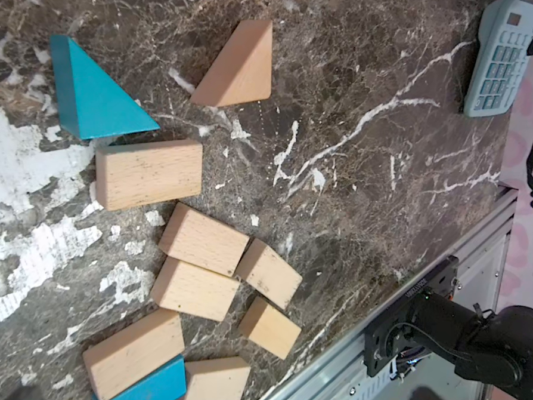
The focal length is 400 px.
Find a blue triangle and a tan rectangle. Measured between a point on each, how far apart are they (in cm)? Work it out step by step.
Blue triangle: pixel (99, 112), depth ≈ 17.7 cm
Tan rectangle: pixel (142, 172), depth ≈ 21.5 cm
Difference in the image plane ≈ 2.6 cm
Depth difference = 21.5 - 17.7 = 3.8 cm
Straight-line distance = √(difference in the image plane² + depth difference²) = √(2.6² + 3.8²) = 4.6 cm
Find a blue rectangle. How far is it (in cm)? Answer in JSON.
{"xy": [158, 390], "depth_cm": 26.3}
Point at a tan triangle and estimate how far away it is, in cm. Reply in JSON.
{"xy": [238, 80], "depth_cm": 21.9}
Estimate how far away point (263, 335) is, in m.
0.318
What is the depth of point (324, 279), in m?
0.379
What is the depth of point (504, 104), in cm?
49.6
